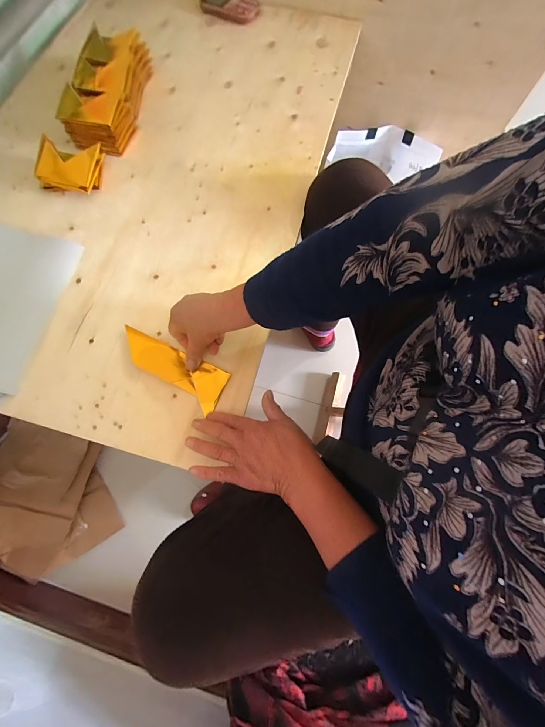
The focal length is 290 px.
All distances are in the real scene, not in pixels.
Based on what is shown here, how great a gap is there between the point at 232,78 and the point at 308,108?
0.173m

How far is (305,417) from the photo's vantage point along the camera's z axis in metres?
0.812

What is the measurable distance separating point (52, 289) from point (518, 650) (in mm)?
617

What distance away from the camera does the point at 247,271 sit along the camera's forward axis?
1.540 feet

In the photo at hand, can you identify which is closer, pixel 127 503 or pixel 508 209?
pixel 508 209

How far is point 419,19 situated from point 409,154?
0.866ft

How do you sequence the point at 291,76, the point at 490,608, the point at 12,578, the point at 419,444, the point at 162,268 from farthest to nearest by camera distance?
1. the point at 12,578
2. the point at 291,76
3. the point at 162,268
4. the point at 419,444
5. the point at 490,608

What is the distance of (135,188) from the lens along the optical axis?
20.50 inches

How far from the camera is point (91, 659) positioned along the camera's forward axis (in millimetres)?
543

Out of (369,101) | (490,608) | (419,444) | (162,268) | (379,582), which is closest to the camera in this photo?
(490,608)

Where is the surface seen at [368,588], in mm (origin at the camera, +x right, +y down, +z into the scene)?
(95, 223, 291)

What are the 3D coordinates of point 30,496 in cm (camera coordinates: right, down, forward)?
(-60.0, 33.0, 72.6)

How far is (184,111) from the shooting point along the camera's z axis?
0.568 meters

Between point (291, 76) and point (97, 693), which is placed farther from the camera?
point (291, 76)

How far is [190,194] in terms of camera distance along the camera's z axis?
0.512m

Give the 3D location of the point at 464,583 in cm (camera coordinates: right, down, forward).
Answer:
(11.0, 12.5, 16.7)

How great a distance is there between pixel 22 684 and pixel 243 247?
2.571 feet

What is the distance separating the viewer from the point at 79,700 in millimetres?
469

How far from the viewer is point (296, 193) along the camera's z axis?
512 mm

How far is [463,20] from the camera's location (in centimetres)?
64.3

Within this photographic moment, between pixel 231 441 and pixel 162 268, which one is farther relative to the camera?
pixel 162 268

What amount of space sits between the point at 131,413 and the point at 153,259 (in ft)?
0.813

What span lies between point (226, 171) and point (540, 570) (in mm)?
622
